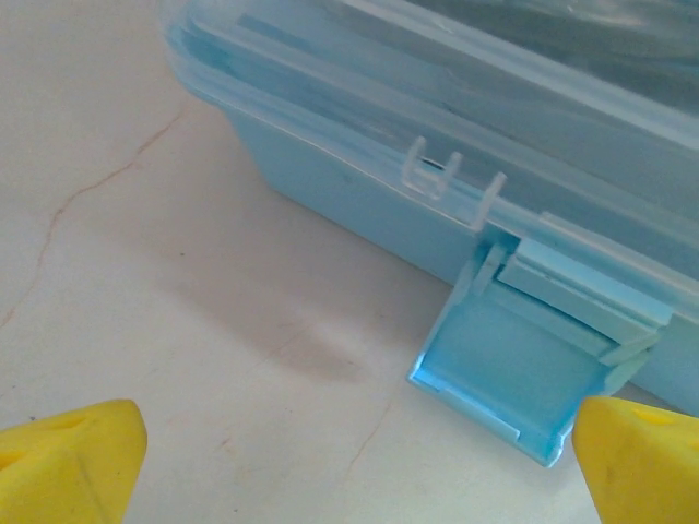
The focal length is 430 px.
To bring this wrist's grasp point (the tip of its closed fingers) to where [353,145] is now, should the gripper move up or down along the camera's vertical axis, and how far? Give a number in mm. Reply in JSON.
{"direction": "up", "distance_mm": 64}

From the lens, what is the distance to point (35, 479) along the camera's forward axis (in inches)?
2.55

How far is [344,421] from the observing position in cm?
14.9

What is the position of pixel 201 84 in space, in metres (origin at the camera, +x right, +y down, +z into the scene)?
(-0.040, -0.048, 0.115)

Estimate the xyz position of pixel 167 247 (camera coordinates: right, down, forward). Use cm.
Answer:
(-7.6, -0.6, 17.9)

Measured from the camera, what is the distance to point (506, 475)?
0.455 feet

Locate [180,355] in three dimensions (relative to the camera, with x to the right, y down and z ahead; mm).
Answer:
(-64, 36, 162)

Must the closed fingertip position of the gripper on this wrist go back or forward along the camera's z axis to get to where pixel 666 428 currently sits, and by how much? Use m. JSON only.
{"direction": "back", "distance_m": 0.019}

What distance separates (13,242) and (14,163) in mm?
44

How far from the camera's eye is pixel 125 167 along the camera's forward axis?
0.642ft

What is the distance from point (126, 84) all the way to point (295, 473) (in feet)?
0.653

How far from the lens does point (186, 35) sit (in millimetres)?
117

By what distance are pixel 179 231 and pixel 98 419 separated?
112 millimetres

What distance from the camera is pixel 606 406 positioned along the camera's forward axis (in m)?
0.083

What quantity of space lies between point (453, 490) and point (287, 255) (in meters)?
0.103

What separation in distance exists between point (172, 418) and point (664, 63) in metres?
0.244

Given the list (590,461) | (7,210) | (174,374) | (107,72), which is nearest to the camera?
(590,461)

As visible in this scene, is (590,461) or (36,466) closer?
(36,466)

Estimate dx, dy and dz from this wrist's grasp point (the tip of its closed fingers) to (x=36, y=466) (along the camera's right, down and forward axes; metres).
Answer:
(-0.050, -0.003, -0.028)

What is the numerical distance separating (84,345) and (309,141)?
5.01 inches

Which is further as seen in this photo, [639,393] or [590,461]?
[639,393]

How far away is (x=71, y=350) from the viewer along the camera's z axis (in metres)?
0.167

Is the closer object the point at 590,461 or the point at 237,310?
the point at 590,461

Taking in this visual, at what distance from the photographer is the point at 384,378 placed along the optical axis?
0.502ft

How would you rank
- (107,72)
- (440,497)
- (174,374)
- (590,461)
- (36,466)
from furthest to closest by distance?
(107,72)
(174,374)
(440,497)
(590,461)
(36,466)

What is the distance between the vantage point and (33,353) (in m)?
0.168

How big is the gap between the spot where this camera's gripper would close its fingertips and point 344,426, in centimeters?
5.9
